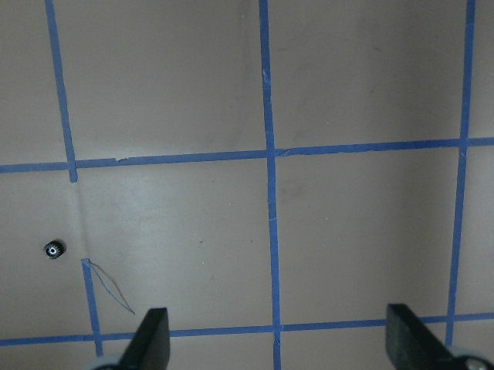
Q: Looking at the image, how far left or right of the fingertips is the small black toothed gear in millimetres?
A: Left: 262 millimeters.
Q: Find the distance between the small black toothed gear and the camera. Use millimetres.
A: 459 millimeters.
